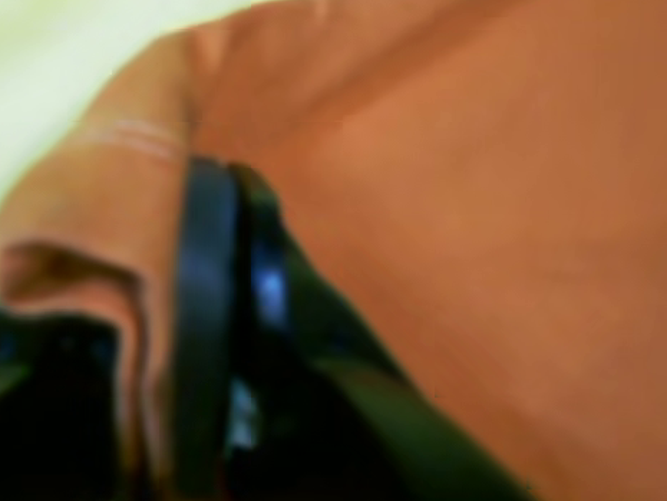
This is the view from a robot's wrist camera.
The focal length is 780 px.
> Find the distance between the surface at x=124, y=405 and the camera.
0.094 metres
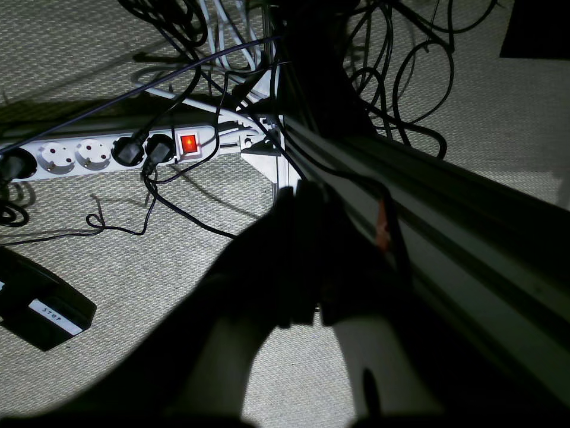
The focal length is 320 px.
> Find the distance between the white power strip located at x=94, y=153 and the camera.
0.458 metres
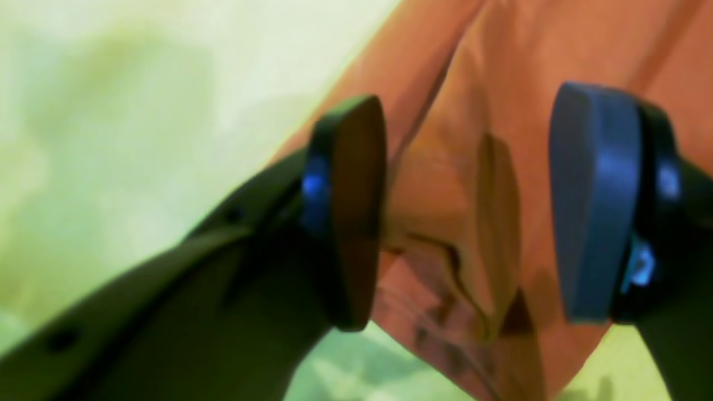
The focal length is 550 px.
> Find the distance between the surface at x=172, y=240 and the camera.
0.172 metres
